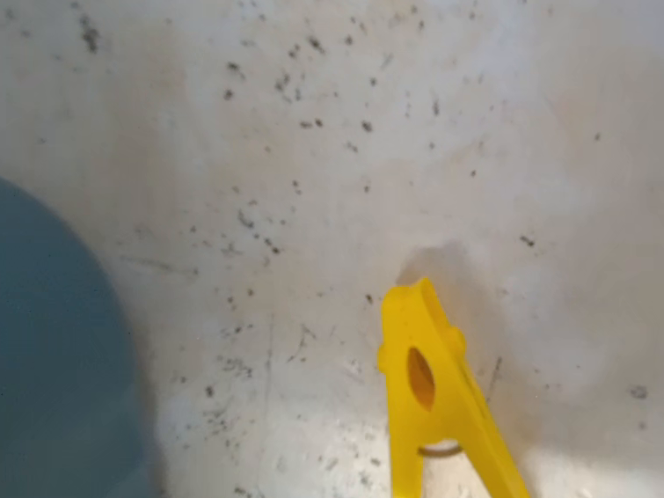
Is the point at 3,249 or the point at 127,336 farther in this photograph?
the point at 127,336

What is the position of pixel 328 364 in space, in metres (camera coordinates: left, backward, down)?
(0.000, -0.122, 0.022)

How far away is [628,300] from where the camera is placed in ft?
0.338

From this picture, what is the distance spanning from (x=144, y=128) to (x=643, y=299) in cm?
10.0

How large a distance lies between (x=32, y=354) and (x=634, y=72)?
0.107m

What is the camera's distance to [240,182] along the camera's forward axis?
0.120m

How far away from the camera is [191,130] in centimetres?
12.0

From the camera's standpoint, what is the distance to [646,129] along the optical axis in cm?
9.7

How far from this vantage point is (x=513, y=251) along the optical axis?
0.352 ft

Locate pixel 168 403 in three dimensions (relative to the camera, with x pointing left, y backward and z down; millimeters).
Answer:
(34, -134, 31)

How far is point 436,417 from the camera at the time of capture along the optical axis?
10.6cm

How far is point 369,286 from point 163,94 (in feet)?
0.173

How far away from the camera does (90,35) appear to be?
0.401ft

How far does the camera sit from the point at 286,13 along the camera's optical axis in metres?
0.111

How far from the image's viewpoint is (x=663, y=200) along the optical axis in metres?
0.098

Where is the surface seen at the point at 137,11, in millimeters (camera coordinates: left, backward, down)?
(35, -118, -42)

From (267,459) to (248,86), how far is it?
72 millimetres

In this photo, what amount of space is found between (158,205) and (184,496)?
61mm

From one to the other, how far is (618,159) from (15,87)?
118mm

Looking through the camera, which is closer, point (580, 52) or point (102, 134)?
point (580, 52)

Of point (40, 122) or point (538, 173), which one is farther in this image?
point (40, 122)
